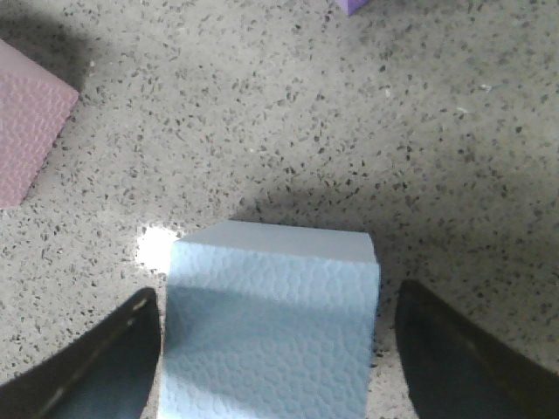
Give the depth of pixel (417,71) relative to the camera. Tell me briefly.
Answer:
Pixel (417,71) has a depth from the camera of 0.166 meters.
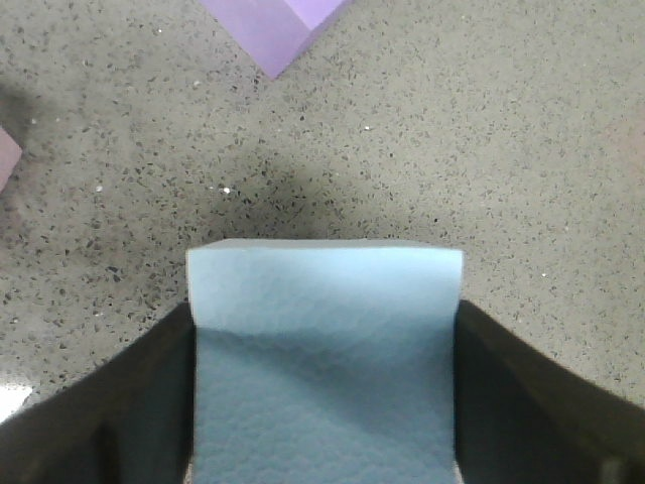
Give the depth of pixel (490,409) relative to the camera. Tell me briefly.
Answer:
Pixel (490,409) has a depth from the camera of 0.090 meters.
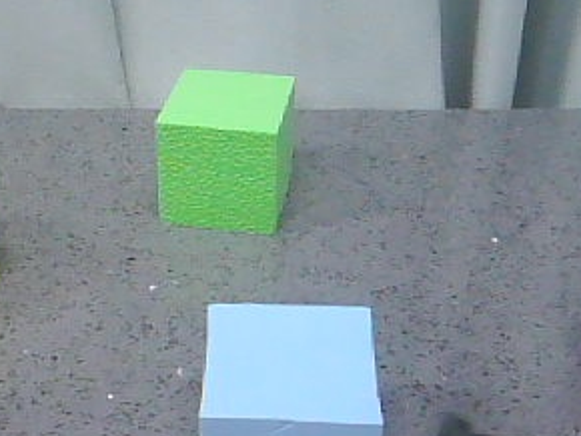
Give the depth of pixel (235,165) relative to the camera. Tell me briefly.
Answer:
Pixel (235,165) has a depth from the camera of 0.483 meters.
